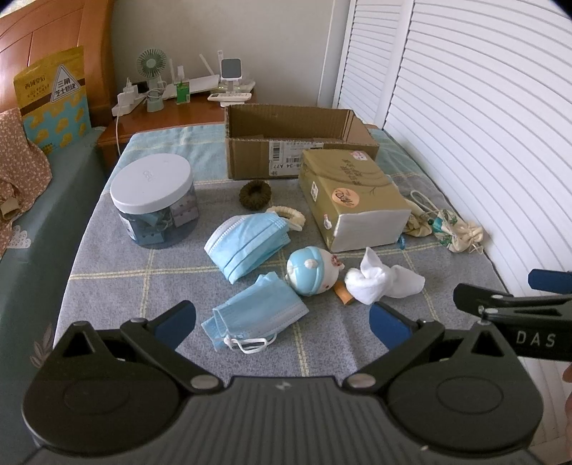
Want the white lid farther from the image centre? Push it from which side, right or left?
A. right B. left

A

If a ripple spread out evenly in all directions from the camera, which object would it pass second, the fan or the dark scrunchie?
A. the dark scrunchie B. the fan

B

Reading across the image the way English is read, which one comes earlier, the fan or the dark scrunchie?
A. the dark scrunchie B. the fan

B

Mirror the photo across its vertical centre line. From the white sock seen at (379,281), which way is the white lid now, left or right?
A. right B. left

A

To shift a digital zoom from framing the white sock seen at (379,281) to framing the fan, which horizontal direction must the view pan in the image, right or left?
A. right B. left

B

